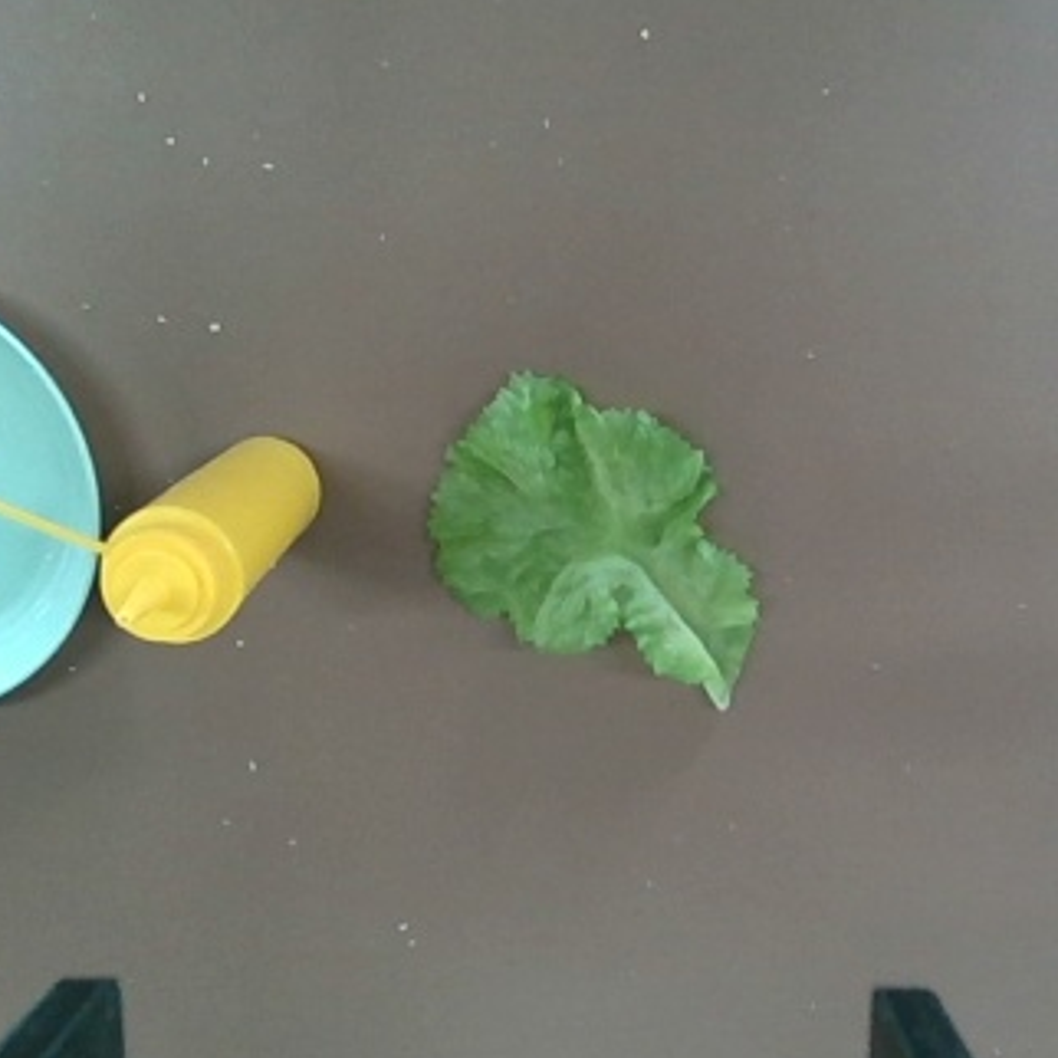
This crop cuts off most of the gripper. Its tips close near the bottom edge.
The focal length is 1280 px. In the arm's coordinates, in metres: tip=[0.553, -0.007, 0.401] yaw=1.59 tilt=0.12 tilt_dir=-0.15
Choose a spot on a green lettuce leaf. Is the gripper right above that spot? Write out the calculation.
Green lettuce leaf: at (593, 537)
Going straight down, the gripper lands at: (576, 481)
Error right in the image ~ 0.008 m
Error up in the image ~ -0.024 m
Image right, in the arm's axes = (cos(yaw), sin(yaw)) = (cos(1.59), sin(1.59)) = (-0.019, 1.000)
Image up, in the arm's axes = (-sin(yaw), cos(yaw)) = (-1.000, -0.019)
Move = error right * image right + error up * image up = 0.008 * (-0.019, 1.000) + (-0.024) * (-1.000, -0.019) = (0.024, 0.008) m
New position = tip + move = (0.553, -0.007) + (0.024, 0.008) = (0.577, 0.001) m
Distance to move = sqrt(0.024**2 + 0.008**2) = 0.025 m
Lined up (within 0.02 m)? 0.025 >= 0.02, so no
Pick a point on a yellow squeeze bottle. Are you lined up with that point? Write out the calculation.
Yellow squeeze bottle: at (211, 540)
Going straight down, the gripper lands at: (576, 481)
Error right in the image ~ -0.118 m
Error up in the image ~ 0.005 m, after correcting for the viewing angle (in raw pixels, the point is below the landing spot)
Image right, in the arm's axes = (cos(yaw), sin(yaw)) = (cos(1.59), sin(1.59)) = (-0.019, 1.000)
Image up, in the arm's axes = (-sin(yaw), cos(yaw)) = (-1.000, -0.019)
Move = error right * image right + error up * image up = -0.118 * (-0.019, 1.000) + 0.005 * (-1.000, -0.019) = (-0.003, -0.118) m
New position = tip + move = (0.553, -0.007) + (-0.003, -0.118) = (0.550, -0.125) m
Distance to move = sqrt((-0.003)**2 + (-0.118)**2) = 0.118 m
Lined up (within 0.02 m)? 0.118 >= 0.02, so no
